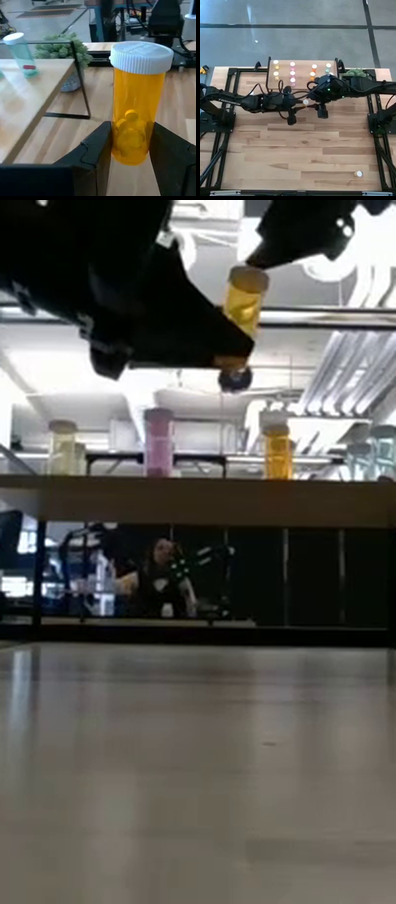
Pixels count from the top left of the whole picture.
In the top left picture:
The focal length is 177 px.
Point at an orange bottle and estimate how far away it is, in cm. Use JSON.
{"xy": [134, 106], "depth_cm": 8.2}
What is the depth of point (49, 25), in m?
3.57
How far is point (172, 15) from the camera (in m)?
0.44
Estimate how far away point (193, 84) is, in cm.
45.2
